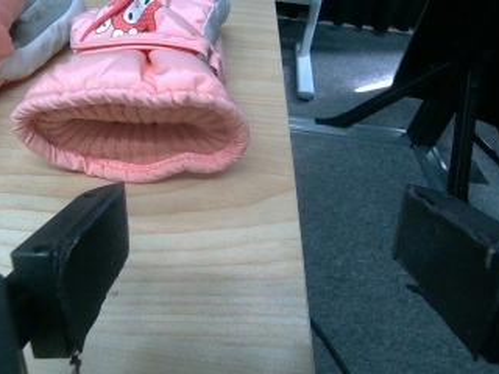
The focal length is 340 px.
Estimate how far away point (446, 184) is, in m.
1.060
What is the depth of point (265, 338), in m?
0.118
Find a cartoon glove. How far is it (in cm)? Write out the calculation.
Location: (127, 116)
Opposite edges: (30, 91), (226, 91)
Apparent span = 226 - 30 = 196 px
Physical span ~ 8.1 cm
Depth = focal length * physical span / apparent span = 340 * 8.1 / 196 = 14.1 cm
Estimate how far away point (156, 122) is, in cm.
14.2
